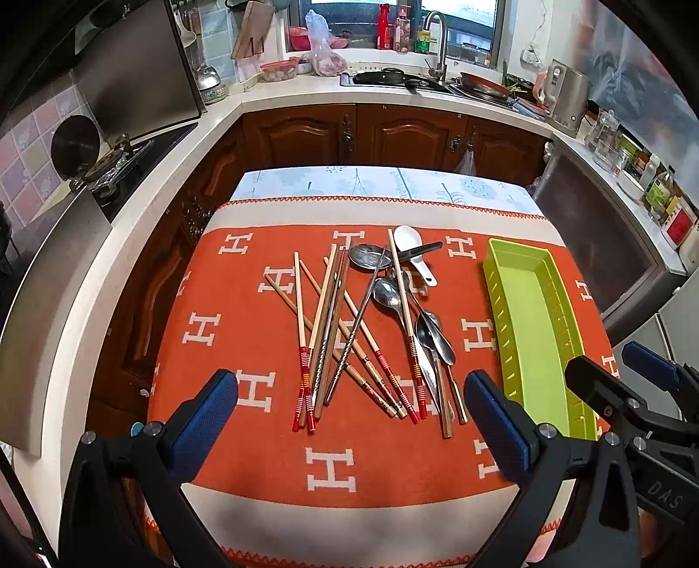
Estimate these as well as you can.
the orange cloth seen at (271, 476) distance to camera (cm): 21.7
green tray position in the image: (531, 315)
